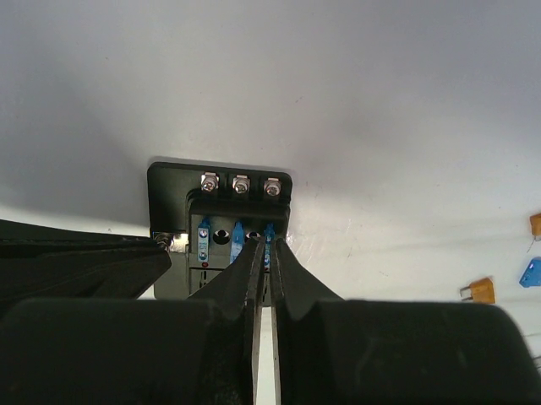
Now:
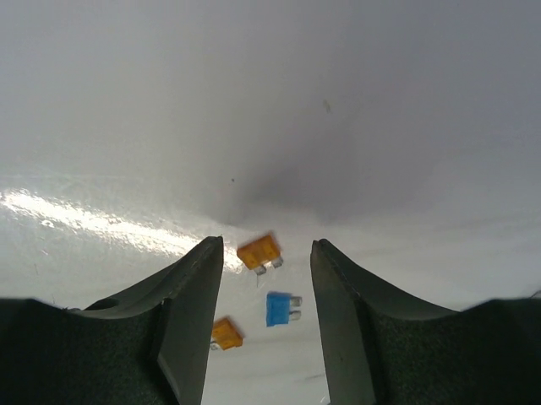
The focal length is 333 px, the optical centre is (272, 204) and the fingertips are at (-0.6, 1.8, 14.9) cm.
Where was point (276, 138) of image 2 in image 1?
out of view
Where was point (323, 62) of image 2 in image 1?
out of view
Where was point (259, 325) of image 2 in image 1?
[514, 286]
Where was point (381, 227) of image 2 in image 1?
out of view
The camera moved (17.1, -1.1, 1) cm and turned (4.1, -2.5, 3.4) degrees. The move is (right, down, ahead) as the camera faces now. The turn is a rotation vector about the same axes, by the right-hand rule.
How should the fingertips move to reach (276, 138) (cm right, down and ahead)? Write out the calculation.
In image 1: out of view, so can't triangulate
Depth ≈ 14.5 cm
Right of the camera = (x − centre x) × depth ÷ focal length = (276 − 272) × 14.5 ÷ 333 = 0.2 cm
Down from the camera = (y − centre y) × depth ÷ focal length = (138 − 204) × 14.5 ÷ 333 = -2.9 cm
Offset = (right, down, depth) − fingertips = (0.2, -2.9, 14.5) − (-0.6, 1.8, 14.9) = (0.8, -4.7, -0.4) cm
Between the fingers? no
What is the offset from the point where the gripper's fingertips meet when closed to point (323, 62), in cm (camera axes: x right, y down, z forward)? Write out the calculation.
In image 1: out of view, so can't triangulate
Depth ≈ 13.3 cm
Right of the camera = (x − centre x) × depth ÷ focal length = (323 − 272) × 13.3 ÷ 333 = 2.0 cm
Down from the camera = (y − centre y) × depth ÷ focal length = (62 − 204) × 13.3 ÷ 333 = -5.7 cm
Offset = (right, down, depth) − fingertips = (2.0, -5.7, 13.3) − (-0.6, 1.8, 14.9) = (2.6, -7.5, -1.6) cm
Between the fingers? no
